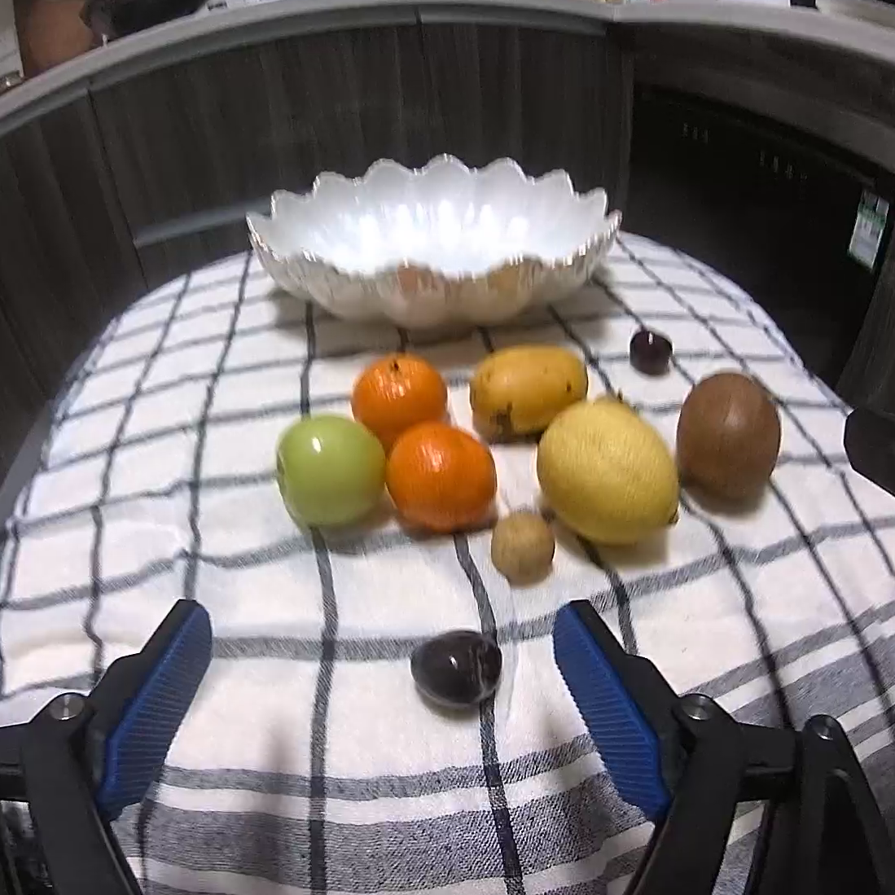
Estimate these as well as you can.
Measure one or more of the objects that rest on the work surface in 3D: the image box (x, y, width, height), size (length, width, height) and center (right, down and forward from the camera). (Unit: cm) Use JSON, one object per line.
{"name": "dark cherry", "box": [410, 630, 92, 79], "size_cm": [2.8, 2.4, 2.2], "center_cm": [0.4, 7.6, 15.4]}
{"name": "yellow lemon", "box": [537, 397, 141, 148], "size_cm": [5.5, 4.2, 4.9], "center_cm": [6.3, 1.8, 19.5]}
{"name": "small brown longan", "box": [491, 511, 64, 74], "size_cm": [2.4, 1.9, 2.0], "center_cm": [3.0, 4.1, 19.3]}
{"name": "green apple", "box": [276, 415, 110, 112], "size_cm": [4.3, 3.3, 4.2], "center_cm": [-4.6, 1.6, 20.3]}

